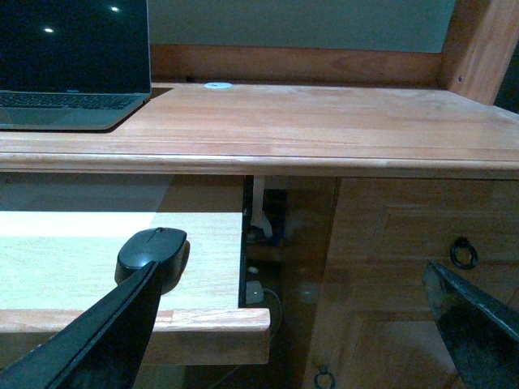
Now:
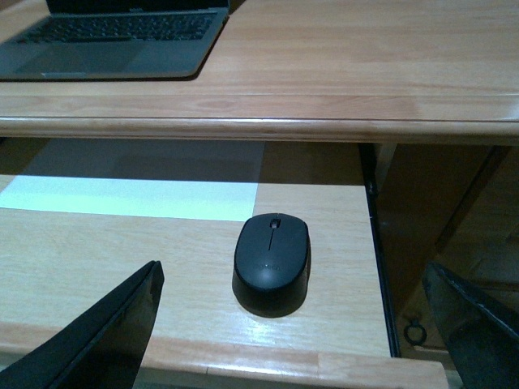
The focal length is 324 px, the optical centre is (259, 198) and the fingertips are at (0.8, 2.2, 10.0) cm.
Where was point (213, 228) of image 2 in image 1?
[110, 242]
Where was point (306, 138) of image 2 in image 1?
[189, 170]
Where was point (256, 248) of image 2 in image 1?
[137, 242]
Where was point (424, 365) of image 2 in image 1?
[257, 311]
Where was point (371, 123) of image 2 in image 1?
[235, 158]
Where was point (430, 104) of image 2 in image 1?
[280, 148]
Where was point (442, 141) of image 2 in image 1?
[290, 172]
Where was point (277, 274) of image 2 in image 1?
[151, 256]
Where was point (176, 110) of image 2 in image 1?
[87, 149]
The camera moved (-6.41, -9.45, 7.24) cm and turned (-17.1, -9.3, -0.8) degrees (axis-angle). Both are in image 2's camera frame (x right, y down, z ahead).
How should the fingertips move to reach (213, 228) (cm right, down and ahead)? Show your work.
Same point in image 1: (110, 242)
Lens distortion: small
Corrected for the turn = (110, 242) rotated by (17.1, 9.3, 0.8) degrees = (170, 143)
Shift in y = 143 - 228 = -85 px
Pixels from centre = 143 - 198 = -55 px
Depth = (focal length * move down - pixels from centre * move ahead) / shift = (324 * (-9.45) - (-55) * 7.24) / (-85) = (-3061.8 - (-398.2)) / (-85) = -2663.6 / (-85) = 31.3 cm
Right of the camera = (x - centre x) * depth / focal length = (213 - 259) * 31.3 / 324 = -4.4 cm
Down from the camera = (y - centre y) * depth / focal length = (228 - 198) * 31.3 / 324 = 2.9 cm
From the fingertips = (right, down, depth) - fingertips = (-4.4, 2.9, 31.3) - (0.8, 2.2, 10.0) = (-5.2, 0.7, 21.3) cm
Between the fingers? no
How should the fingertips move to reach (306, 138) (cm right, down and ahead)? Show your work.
Same point in image 1: (189, 170)
Lens distortion: small
Corrected for the turn = (189, 170) rotated by (17.1, 9.3, 0.8) degrees = (241, 68)
Shift in y = 68 - 138 = -70 px
Pixels from centre = 68 - 198 = -130 px
Depth = (focal length * move down - pixels from centre * move ahead) / shift = (324 * (-9.45) - (-130) * 7.24) / (-70) = (-3061.8 - (-941.2)) / (-70) = -2120.6 / (-70) = 30.3 cm
Right of the camera = (x - centre x) * depth / focal length = (306 - 259) * 30.3 / 324 = 4.4 cm
Down from the camera = (y - centre y) * depth / focal length = (138 - 198) * 30.3 / 324 = -5.6 cm
From the fingertips = (right, down, depth) - fingertips = (4.4, -5.6, 30.3) - (0.8, 2.2, 10.0) = (3.6, -7.8, 20.3) cm
Between the fingers? no
